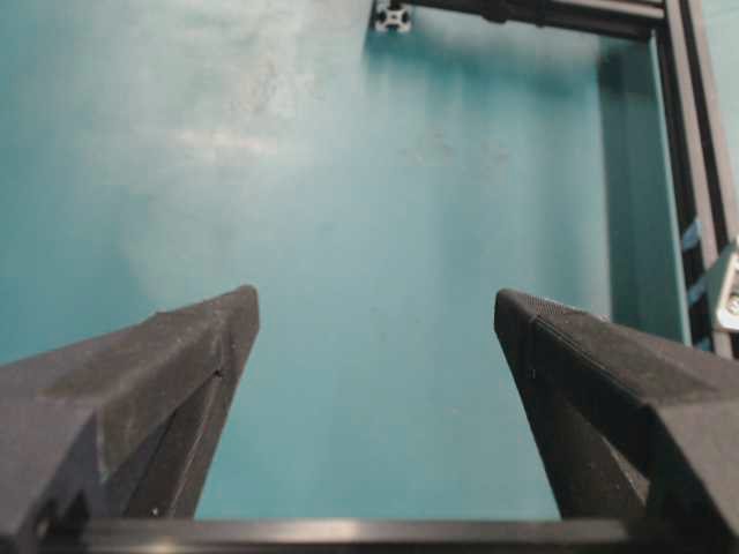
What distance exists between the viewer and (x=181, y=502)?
4.96 inches

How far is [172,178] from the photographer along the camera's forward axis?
0.359 m

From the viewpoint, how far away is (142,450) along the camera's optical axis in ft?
0.422

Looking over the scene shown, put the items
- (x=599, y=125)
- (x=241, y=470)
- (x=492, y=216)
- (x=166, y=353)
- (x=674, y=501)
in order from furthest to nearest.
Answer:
(x=599, y=125) > (x=492, y=216) > (x=241, y=470) > (x=166, y=353) > (x=674, y=501)

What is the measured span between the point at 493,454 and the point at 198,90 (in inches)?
9.45

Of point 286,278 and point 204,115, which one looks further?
point 204,115

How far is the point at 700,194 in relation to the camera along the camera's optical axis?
0.327 metres

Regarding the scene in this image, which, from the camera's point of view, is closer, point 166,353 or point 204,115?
point 166,353

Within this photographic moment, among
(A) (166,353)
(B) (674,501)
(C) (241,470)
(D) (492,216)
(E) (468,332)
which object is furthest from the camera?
(D) (492,216)

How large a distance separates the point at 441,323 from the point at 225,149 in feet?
0.464

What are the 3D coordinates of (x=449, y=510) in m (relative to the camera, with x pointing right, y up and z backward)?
(0.035, -0.092, -0.282)

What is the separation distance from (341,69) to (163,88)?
9.7cm

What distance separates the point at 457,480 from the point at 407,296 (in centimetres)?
8.5

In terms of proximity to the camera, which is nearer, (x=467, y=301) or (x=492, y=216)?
(x=467, y=301)

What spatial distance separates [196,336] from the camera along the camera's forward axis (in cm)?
12.8

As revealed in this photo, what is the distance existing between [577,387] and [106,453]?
0.248ft

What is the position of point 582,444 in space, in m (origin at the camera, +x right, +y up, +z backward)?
(0.041, -0.031, -0.132)

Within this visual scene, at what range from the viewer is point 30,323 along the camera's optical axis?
312 mm

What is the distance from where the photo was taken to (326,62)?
40.8 cm

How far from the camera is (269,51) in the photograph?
41.1 cm

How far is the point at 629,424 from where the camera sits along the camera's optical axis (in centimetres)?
10.5

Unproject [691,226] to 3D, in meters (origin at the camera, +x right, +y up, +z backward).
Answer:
(0.148, 0.020, -0.325)
